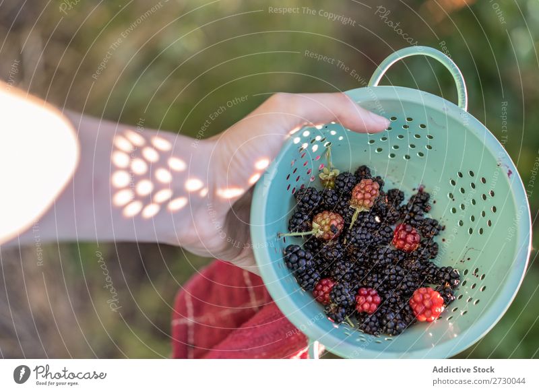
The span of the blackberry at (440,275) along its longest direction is 2cm.
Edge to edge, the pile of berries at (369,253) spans 13cm.
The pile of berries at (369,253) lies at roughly 49cm from the camera.
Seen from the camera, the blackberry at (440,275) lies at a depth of 48cm.
